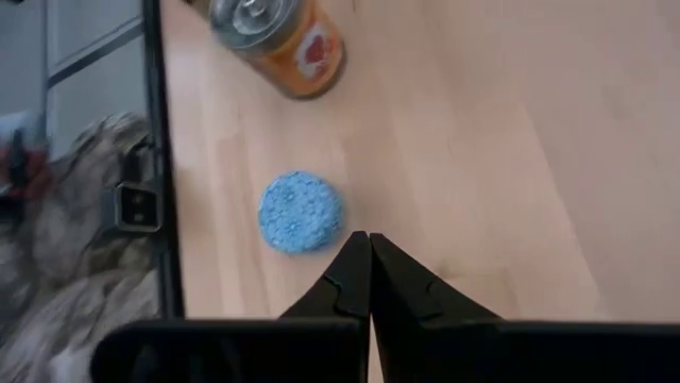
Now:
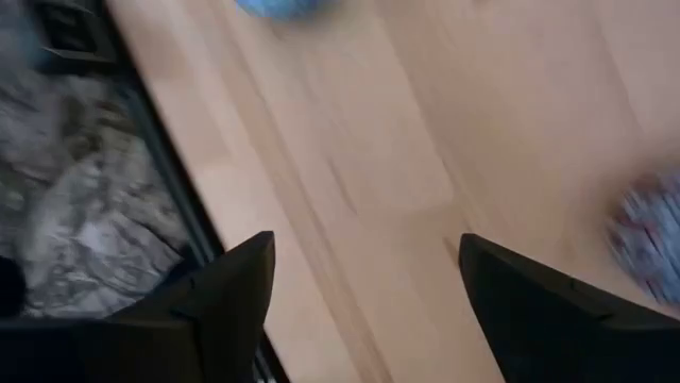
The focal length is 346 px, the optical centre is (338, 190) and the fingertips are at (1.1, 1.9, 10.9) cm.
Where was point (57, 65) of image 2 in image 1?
[118, 232]
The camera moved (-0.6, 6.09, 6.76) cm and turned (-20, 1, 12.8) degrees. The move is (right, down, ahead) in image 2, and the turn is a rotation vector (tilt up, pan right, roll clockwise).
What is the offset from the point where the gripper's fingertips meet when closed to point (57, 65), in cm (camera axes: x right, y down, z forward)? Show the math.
Same point in image 1: (118, 232)
Lens distortion: small
Corrected for the turn = (118, 232) rotated by (20, -1, -12.8) degrees = (112, 160)
Shift in y = 160 − 65 = 95 px
Pixels from centre = 160 − 190 = -30 px
Depth = (focal length × move down − pixels from centre × move ahead) / shift = (346 × 6.09 − (-30) × 6.76) / 95 = (2107.14 − (-202.8)) / 95 = 2309.94 / 95 = 24.3 cm
Right of the camera ≈ -20.0 cm
Down from the camera ≈ -8.9 cm
Offset = (right, down, depth) − fingertips = (-20.0, -8.9, 24.3) − (1.1, 1.9, 10.9) = (-21.1, -10.8, 13.4) cm
Would the fingertips close on that exact spot? no
